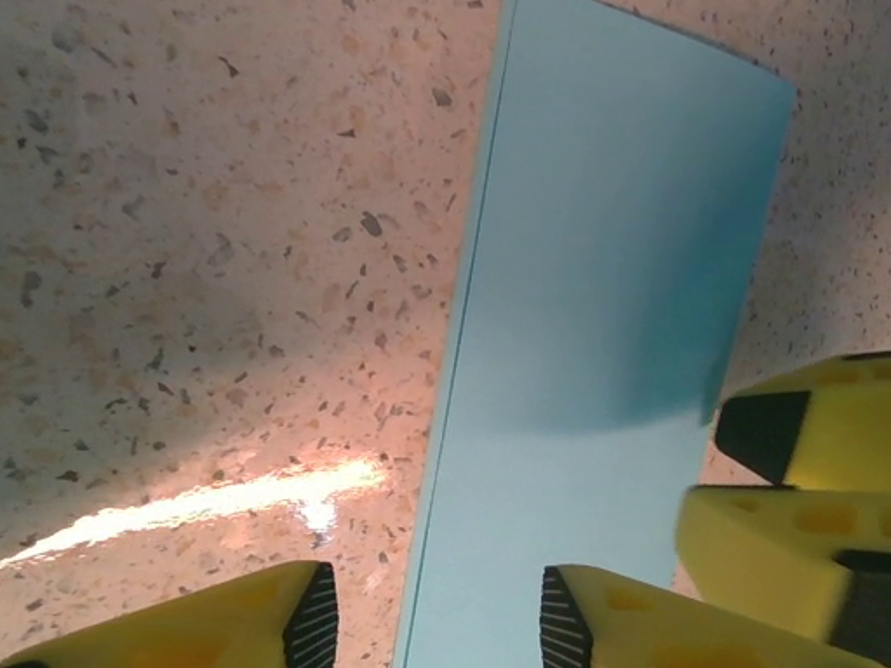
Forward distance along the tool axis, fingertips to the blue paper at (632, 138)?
roughly 89 millimeters
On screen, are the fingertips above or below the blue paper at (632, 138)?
below
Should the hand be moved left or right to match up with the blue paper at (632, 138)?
right
